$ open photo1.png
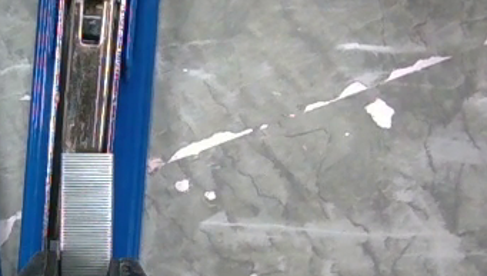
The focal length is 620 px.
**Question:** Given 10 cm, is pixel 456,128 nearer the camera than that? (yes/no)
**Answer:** no

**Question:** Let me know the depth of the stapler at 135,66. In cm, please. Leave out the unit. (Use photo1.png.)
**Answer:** 16.7

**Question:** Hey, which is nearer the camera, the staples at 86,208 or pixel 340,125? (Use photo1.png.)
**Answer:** staples at 86,208

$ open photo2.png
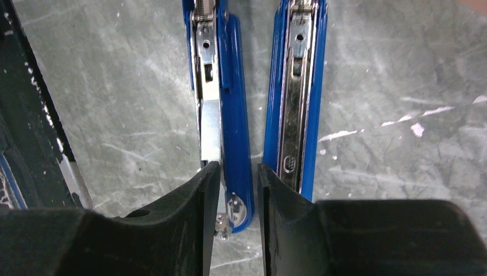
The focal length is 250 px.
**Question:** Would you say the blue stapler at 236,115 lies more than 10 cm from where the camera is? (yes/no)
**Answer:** yes

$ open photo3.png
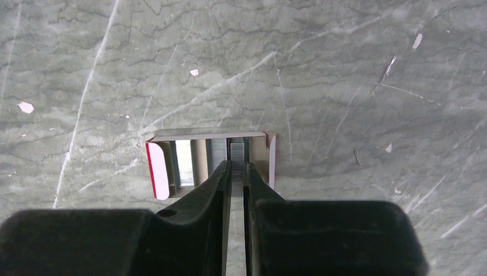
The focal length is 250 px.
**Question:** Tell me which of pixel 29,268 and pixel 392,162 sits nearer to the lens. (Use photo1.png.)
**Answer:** pixel 29,268

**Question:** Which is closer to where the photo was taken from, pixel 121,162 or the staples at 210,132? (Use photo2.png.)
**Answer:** staples at 210,132

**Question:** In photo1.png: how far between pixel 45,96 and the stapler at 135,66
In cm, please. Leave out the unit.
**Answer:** 2.6

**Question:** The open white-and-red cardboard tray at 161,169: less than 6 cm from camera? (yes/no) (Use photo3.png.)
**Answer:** no

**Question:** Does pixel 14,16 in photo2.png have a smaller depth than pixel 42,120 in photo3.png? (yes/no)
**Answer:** no

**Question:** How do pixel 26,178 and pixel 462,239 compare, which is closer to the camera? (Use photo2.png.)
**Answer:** pixel 462,239

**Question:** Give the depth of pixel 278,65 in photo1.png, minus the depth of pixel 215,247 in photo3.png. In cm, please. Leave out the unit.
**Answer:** 11.1

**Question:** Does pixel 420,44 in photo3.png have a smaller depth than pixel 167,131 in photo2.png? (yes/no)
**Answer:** yes

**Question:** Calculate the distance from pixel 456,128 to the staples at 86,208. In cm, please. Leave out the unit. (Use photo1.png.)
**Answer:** 11.0

